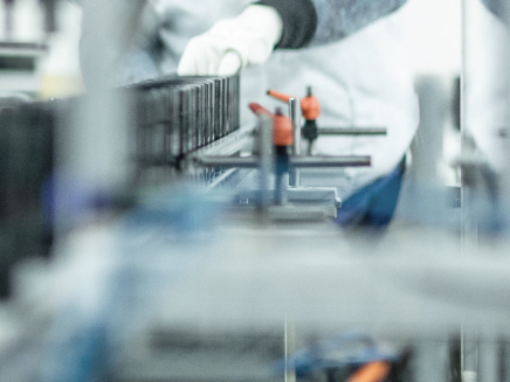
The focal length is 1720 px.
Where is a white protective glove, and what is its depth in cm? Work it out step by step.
Location: (233, 43)
Edge pixels: (179, 70), (281, 20)
Span in pixels = √((281 - 179)² + (70 - 20)²) = 114 px
Physical span ≈ 18.1 cm
Distance from the camera = focal length × physical span / span in pixels = 1720 × 18.1 / 114 = 273.1 cm
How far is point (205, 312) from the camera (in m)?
1.656
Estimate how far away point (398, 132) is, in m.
2.766
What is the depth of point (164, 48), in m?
2.773
